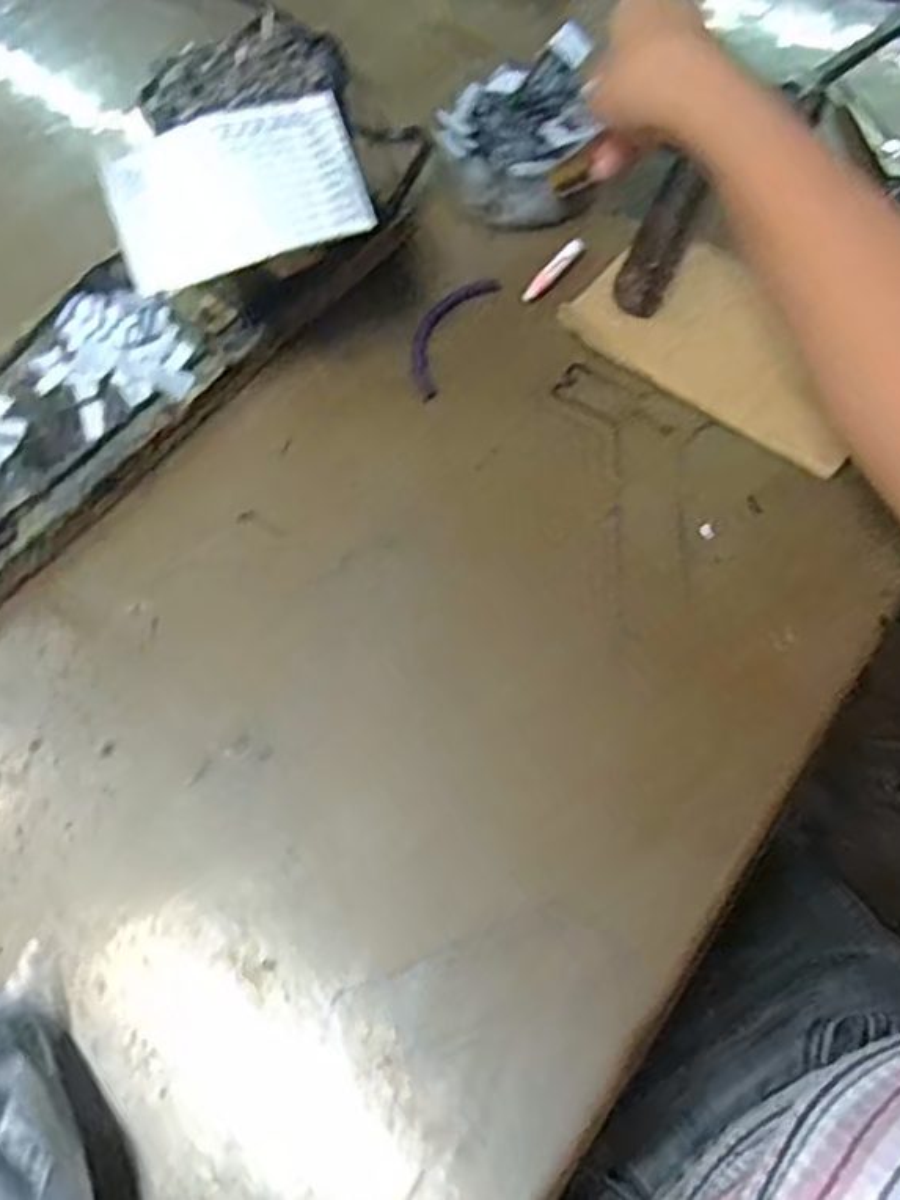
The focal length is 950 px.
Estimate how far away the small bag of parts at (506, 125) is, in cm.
53.1
